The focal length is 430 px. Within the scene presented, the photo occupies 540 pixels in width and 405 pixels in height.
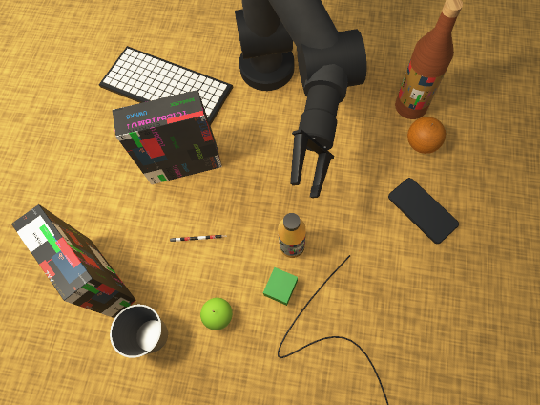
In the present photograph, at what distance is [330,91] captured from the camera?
773mm

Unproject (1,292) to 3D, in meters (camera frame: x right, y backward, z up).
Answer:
(-0.545, -0.904, -0.183)

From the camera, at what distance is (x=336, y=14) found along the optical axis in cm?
113.8

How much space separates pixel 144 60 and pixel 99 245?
0.471m

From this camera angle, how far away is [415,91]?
3.005ft

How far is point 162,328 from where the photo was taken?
2.566 feet

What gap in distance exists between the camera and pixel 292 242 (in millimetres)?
797

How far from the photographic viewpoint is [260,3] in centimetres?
82.4

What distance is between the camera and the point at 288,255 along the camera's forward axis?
0.883m

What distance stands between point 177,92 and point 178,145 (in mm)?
244

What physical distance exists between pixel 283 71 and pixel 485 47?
0.514 metres

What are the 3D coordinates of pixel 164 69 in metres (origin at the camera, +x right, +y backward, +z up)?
(-0.258, -1.081, 0.327)

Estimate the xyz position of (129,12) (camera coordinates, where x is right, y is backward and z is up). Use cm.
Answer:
(-37.4, -117.6, 50.5)

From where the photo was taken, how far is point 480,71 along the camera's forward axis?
104.7 centimetres

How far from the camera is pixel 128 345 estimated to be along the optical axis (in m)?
0.806

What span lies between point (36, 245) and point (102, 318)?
0.740 ft
